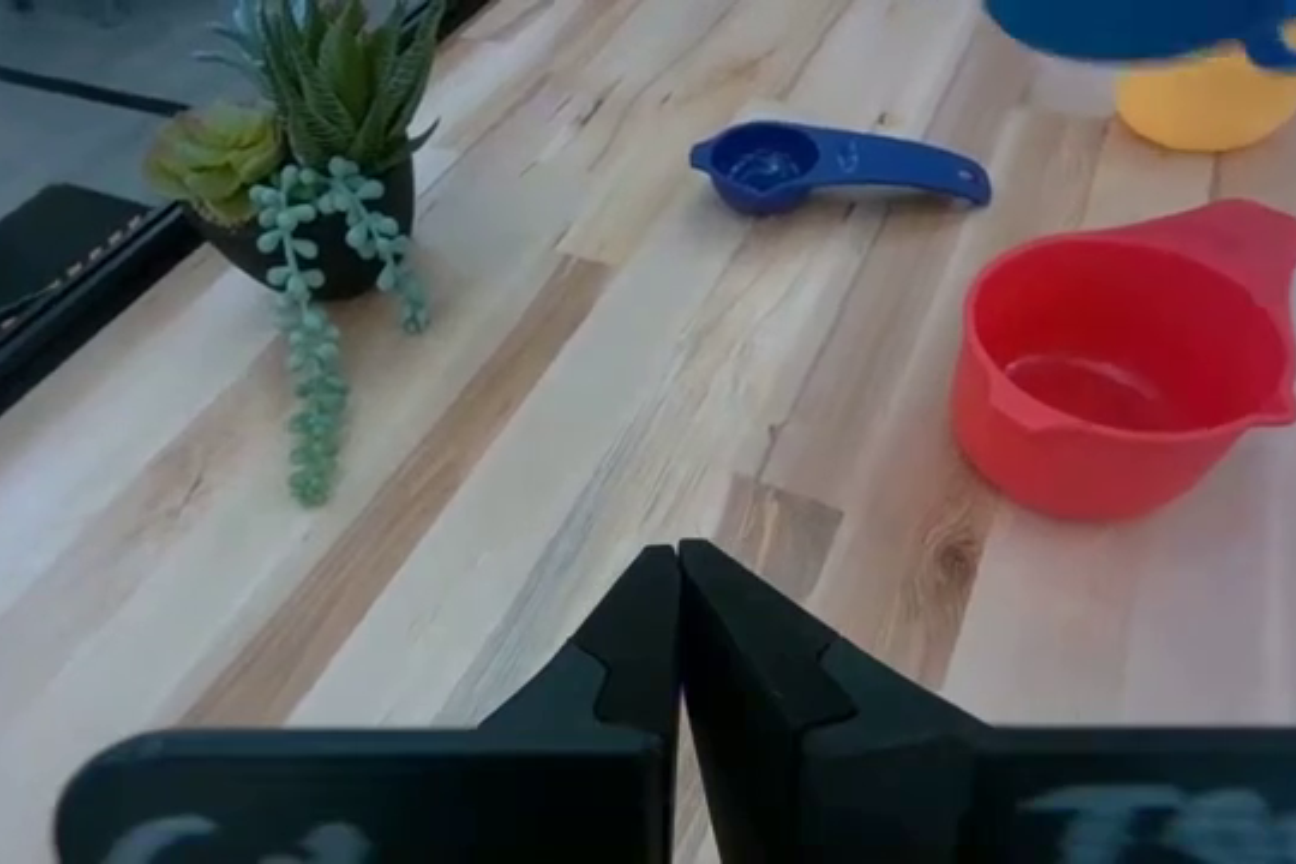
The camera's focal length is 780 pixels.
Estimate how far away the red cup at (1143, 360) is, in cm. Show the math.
Physical span: about 8.6 cm
Edge pixels: (1117, 230), (1172, 498)
Span in pixels = sqrt((1172 - 1117)^2 + (498 - 230)^2) = 274 px
Distance = focal length * physical span / span in pixels = 780 * 8.6 / 274 = 24.5 cm
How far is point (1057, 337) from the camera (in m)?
0.272
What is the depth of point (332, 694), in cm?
25.1
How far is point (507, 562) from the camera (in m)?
0.272
